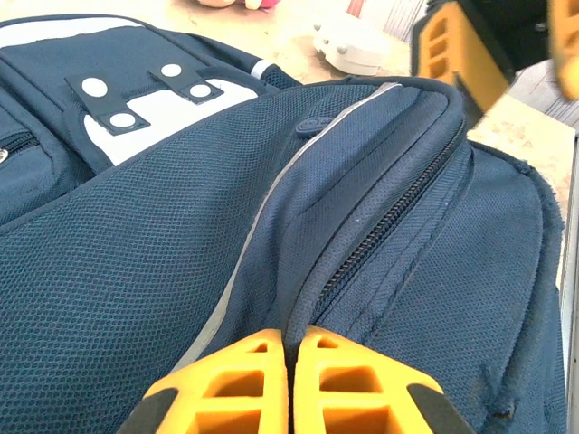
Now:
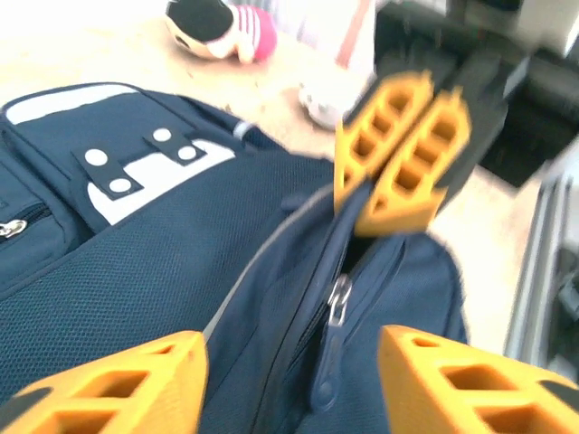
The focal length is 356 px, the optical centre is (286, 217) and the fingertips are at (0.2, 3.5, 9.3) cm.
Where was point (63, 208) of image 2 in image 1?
[53, 138]
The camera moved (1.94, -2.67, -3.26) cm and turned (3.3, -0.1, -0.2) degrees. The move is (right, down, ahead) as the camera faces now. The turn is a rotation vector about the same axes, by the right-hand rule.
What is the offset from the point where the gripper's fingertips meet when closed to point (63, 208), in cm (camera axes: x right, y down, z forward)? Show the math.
Match in image 1: (53, 138)
Lens distortion: small
Without the rotation = (53, 138) rotated by (-3.3, 0.1, 0.2) degrees = (57, 159)
Parallax in y = 159 - 208 = -49 px
Pixels from centre = 159 - 217 = -58 px
Depth = (focal length · move down - pixels from centre · move ahead) / parallax = (356 · (-2.67) - (-58) · (-3.26)) / (-49) = (-950.52 - 189.08) / (-49) = -1139.6 / (-49) = 23.3 cm
Right of the camera ≈ -14.8 cm
Down from the camera ≈ -0.6 cm
From the fingertips = (right, down, depth) - fingertips = (-14.8, -0.6, 23.3) - (0.2, 3.5, 9.3) = (-15.0, -4.1, 14.0) cm
Between the fingers? no
